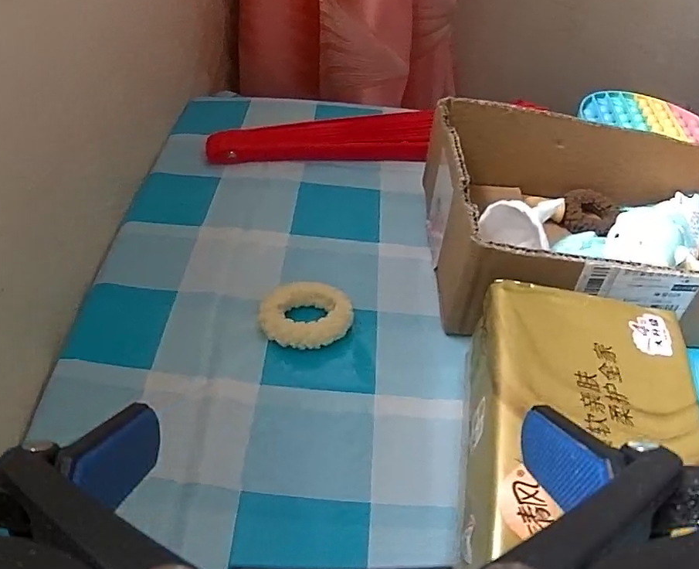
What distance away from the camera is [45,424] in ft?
0.803

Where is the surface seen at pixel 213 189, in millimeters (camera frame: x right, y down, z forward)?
(-93, -65, 382)

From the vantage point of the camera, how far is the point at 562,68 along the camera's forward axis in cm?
109.8

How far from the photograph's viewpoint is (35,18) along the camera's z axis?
0.687 ft

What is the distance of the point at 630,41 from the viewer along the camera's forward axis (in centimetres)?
103.9

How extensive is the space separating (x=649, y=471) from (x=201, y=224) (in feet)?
1.034

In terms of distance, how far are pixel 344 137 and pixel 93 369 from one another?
245 millimetres

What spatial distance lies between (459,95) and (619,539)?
3.896 feet

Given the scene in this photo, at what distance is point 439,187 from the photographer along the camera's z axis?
0.331 metres

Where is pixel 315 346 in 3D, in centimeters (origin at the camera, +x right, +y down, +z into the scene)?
(-1.7, 3.1, 28.7)

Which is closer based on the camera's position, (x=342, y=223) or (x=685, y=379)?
(x=685, y=379)

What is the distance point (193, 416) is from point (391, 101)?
395mm

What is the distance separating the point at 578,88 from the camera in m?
1.129

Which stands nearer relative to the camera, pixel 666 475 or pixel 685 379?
pixel 666 475

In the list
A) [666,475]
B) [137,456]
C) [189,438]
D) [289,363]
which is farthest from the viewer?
[289,363]

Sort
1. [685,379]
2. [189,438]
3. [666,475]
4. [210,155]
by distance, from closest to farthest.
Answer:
[666,475]
[685,379]
[189,438]
[210,155]

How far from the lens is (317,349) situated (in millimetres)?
292

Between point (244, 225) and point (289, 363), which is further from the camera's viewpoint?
point (244, 225)

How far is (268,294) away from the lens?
1.041 ft

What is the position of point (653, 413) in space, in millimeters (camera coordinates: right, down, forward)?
(119, 51, 199)

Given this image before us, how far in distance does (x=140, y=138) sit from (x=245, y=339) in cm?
17.3

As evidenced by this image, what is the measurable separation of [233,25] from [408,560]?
57.1cm

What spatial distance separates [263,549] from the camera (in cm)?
21.5
